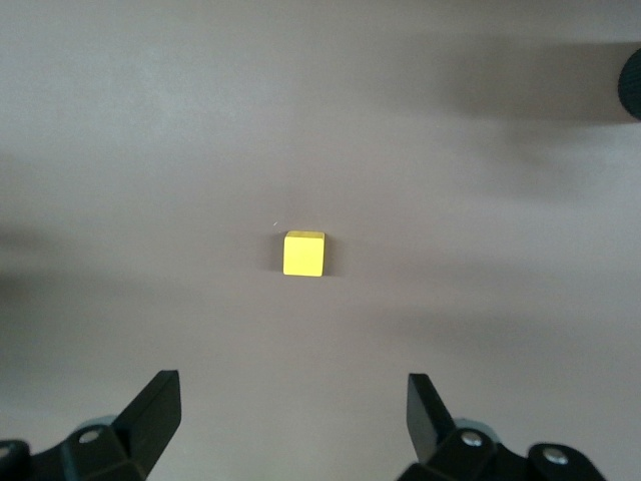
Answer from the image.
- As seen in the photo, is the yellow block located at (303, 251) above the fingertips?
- Yes.
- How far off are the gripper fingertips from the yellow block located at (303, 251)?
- Roughly 32.6 cm.
